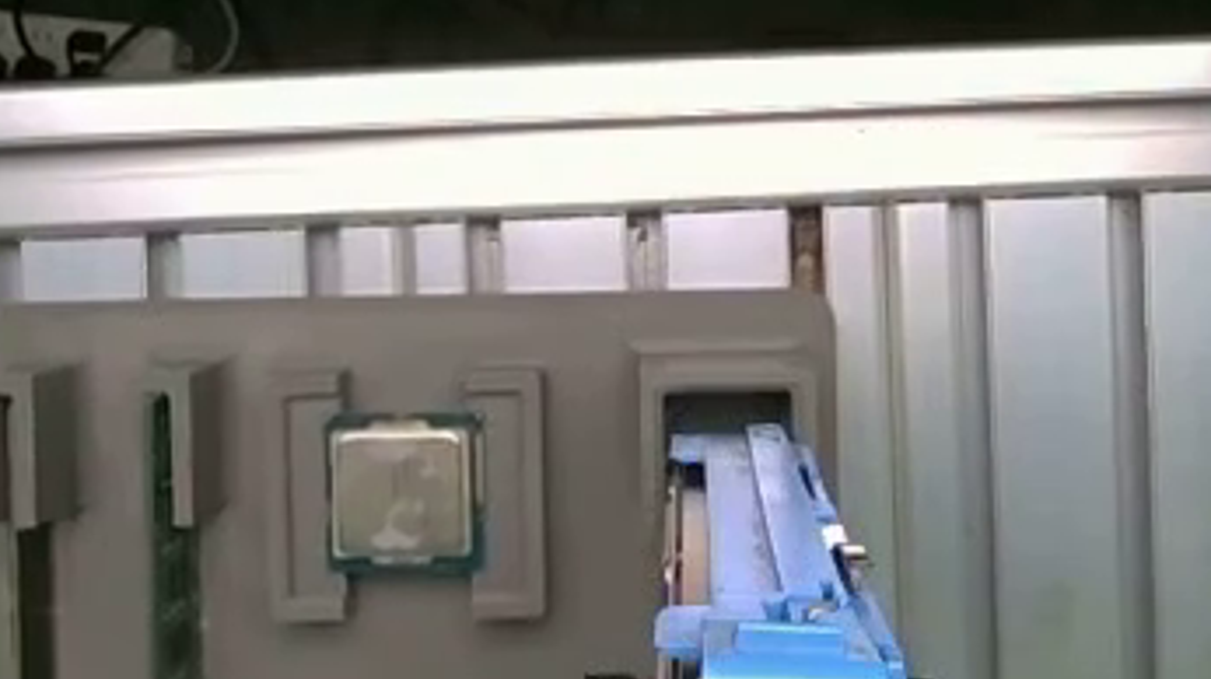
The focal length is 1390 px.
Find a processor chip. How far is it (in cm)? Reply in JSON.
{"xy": [400, 491], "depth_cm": 32.5}
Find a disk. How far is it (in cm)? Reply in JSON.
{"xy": [761, 537], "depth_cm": 19.6}
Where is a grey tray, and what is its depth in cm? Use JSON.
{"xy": [593, 344], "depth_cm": 33.7}
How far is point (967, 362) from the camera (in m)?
0.348
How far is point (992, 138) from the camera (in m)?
0.347
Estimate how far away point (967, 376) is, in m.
0.348
